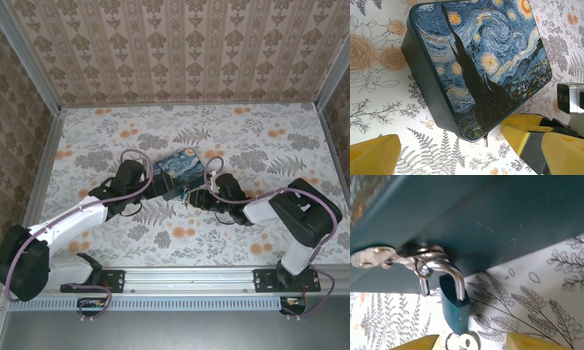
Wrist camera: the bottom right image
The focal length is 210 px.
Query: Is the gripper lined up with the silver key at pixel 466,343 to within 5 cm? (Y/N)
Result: Y
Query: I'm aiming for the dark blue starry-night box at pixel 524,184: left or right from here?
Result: right
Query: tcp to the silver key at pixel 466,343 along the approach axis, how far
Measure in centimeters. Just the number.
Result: 2.3
